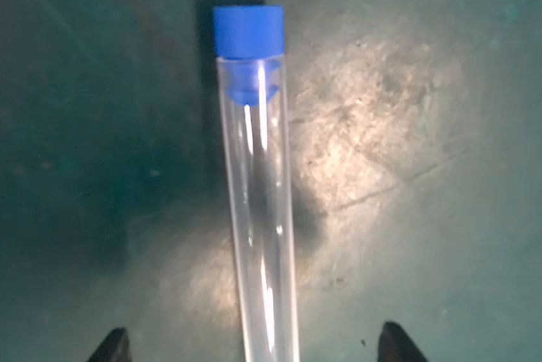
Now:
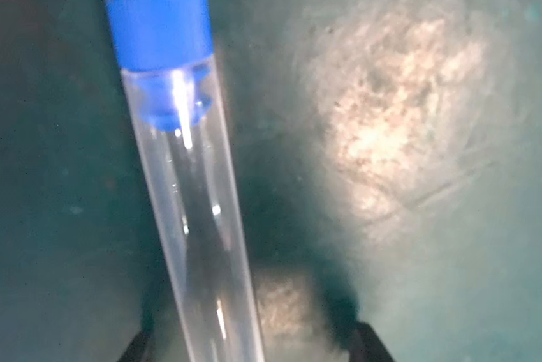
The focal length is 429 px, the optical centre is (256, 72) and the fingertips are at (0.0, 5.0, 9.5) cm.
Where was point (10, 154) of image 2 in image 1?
[109, 124]
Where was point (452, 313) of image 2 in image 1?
[435, 270]
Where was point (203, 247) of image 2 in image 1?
[263, 205]
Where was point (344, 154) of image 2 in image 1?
[362, 137]
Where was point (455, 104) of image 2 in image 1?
[442, 105]
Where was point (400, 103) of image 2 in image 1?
[404, 101]
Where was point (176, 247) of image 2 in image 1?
[241, 202]
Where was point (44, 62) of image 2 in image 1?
[148, 52]
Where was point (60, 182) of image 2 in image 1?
[145, 149]
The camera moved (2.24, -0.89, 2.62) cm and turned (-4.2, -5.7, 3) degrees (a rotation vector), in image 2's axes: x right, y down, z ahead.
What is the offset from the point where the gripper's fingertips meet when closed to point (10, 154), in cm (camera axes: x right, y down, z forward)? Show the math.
Same point in image 1: (109, 124)
Lens distortion: small
With the camera's turn undone = (109, 124) rotated by (4.2, 5.7, -3) degrees = (158, 98)
Parallax in x = 158 - 10 = 148 px
Pixels from centre = 158 - 256 = -98 px
Depth = (focal length × move right - pixels from centre × move ahead) / parallax = (429 × 2.24 - (-98) × 2.62) / 148 = (960.96 - (-256.76)) / 148 = 1217.72 / 148 = 8.2 cm
Right of the camera = (x - centre x) × depth / focal length = (10 - 256) × 8.2 / 429 = -4.7 cm
Down from the camera = (y - centre y) × depth / focal length = (154 - 72) × 8.2 / 429 = 1.6 cm
Offset = (right, down, depth) - fingertips = (-4.7, 1.6, 8.2) - (0.0, 5.0, 9.5) = (-4.7, -3.4, -1.3) cm
Would the fingertips close on that exact spot? no
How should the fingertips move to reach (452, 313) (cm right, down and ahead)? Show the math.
Same point in image 1: (435, 270)
Lens distortion: small
With the camera's turn undone = (435, 270) rotated by (4.2, 5.7, -3) degrees = (491, 231)
Parallax in y = 231 - 313 = -82 px
Pixels from centre = 231 - 72 = 159 px
Depth = (focal length × move down - pixels from centre × move ahead) / parallax = (429 × (-0.89) - 159 × 2.62) / (-82) = (-381.81 - 416.58) / (-82) = -798.39 / (-82) = 9.7 cm
Right of the camera ≈ 4.5 cm
Down from the camera ≈ 5.1 cm
Offset = (right, down, depth) - fingertips = (4.5, 5.1, 9.7) - (0.0, 5.0, 9.5) = (4.5, 0.1, 0.2) cm
Would the fingertips close on that exact spot? maybe
